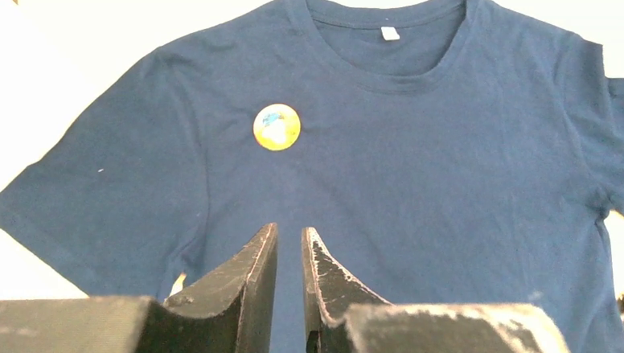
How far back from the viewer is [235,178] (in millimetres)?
327

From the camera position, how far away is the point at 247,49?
0.337 meters

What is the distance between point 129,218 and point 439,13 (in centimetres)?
37.7

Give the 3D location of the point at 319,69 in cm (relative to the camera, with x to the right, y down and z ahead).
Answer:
(0.8, -10.7, 34.7)

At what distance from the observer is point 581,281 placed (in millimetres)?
376

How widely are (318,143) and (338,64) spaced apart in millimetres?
84

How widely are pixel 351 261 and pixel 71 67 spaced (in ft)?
1.041

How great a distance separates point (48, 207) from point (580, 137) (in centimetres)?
54.6

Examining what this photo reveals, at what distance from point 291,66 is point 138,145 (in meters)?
0.163

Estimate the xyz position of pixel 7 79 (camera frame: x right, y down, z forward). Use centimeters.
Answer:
(-27.0, -8.6, 30.0)

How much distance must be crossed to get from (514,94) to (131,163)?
0.401 metres

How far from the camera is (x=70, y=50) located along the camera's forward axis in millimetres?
311

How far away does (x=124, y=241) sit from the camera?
30.7cm

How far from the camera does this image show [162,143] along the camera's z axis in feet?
1.044

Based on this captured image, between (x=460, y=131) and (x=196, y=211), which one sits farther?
(x=460, y=131)

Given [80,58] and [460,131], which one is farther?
[460,131]

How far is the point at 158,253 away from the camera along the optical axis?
0.311 meters

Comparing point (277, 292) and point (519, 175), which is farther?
point (519, 175)

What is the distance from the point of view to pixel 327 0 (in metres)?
0.353

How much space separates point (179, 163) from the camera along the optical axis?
0.320 meters

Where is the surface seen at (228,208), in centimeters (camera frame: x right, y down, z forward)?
(-7.8, 3.0, 32.4)
